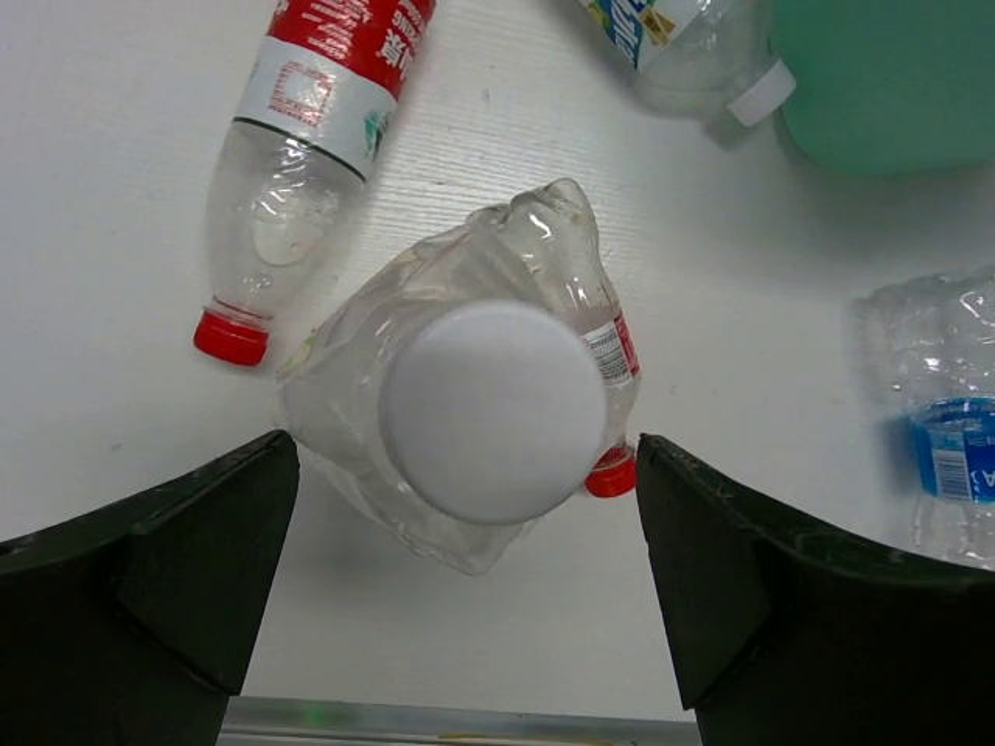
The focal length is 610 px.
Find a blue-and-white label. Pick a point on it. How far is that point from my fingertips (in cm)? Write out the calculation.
Where the fingertips would meet: at (463, 447), depth ~ 14.9 cm
Blue-and-white label: at (955, 428), depth ~ 32.7 cm
Ahead = object depth - fingertip depth = 32.7 - 14.9 = 17.8 cm
Right of the fingertips ~ 25.9 cm
Down from the fingertips ~ 1.0 cm
Straight-line distance = sqrt(ahead**2 + right**2 + down**2) = sqrt(17.8**2 + 25.9**2 + 1.0**2) = 31.4 cm
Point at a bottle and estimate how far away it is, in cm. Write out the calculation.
Pixel: (322, 89)
Edges: (226, 140), (359, 192)
Size in pixels = sqrt((359 - 226)**2 + (192 - 140)**2) = 143 px
Real size ~ 6.2 cm
Distance from the camera = focal length * real size / size in pixels = 610 * 6.2 / 143 = 26.4 cm
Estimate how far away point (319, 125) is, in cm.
25.2
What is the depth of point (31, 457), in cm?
31.1
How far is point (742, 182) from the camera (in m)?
0.34
